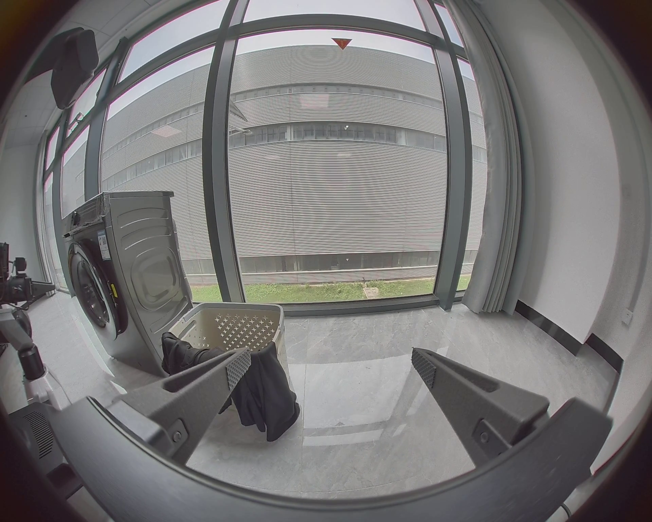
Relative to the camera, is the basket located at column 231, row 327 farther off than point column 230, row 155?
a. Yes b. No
b. No
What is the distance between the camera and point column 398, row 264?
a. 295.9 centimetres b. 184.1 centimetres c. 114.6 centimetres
c. 114.6 centimetres
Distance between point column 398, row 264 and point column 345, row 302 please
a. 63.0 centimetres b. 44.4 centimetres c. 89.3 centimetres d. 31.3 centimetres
b. 44.4 centimetres
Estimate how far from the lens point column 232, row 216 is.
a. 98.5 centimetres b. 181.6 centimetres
a. 98.5 centimetres
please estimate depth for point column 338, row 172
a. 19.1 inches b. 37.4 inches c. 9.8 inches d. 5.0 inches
b. 37.4 inches
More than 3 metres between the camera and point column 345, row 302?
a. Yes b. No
b. No
